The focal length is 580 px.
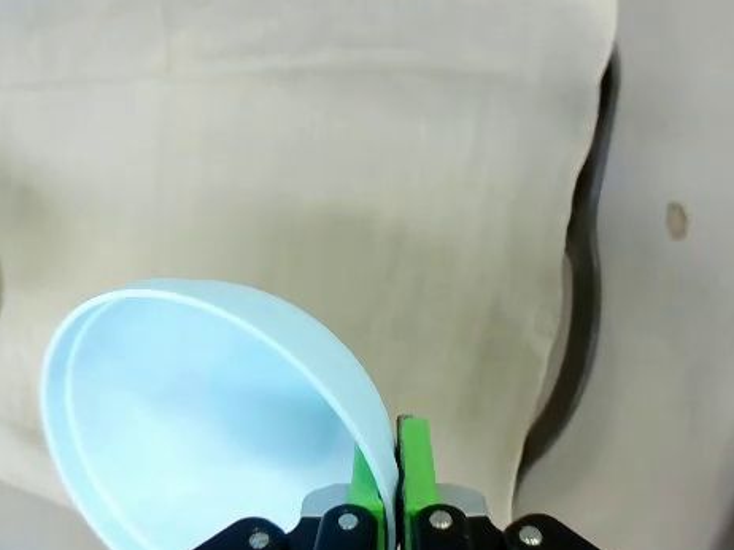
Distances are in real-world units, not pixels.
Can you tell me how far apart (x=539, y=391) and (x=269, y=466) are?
0.130 metres

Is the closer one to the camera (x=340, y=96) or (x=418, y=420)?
(x=418, y=420)

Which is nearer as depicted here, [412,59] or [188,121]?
[412,59]

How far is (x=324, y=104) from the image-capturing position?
25.3 centimetres

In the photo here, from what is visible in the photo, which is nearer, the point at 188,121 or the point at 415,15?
the point at 415,15

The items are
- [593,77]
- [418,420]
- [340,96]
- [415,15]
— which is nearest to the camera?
[418,420]

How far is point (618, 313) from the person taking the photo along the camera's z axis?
241mm

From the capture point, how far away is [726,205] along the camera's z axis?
0.722 ft

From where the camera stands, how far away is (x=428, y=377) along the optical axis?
0.858ft

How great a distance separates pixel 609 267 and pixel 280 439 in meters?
0.160

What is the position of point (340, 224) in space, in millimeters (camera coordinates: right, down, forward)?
(-12, -23, 260)

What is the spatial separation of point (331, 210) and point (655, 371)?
16.7 cm

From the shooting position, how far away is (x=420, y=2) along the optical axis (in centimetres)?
22.6

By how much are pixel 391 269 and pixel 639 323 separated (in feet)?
0.378

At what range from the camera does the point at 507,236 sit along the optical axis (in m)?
0.240

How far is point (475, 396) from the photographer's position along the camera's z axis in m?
0.255

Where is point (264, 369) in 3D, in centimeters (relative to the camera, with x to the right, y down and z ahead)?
(-2.9, 2.6, 15.7)

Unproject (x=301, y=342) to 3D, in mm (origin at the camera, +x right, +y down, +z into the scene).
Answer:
(-15, 15, 128)

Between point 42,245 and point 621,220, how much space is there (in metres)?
0.315

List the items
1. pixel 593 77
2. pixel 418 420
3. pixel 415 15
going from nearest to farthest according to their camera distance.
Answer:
1. pixel 418 420
2. pixel 593 77
3. pixel 415 15

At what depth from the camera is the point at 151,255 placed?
290 mm

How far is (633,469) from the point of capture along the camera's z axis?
0.251 metres

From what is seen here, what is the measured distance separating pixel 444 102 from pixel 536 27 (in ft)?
0.167
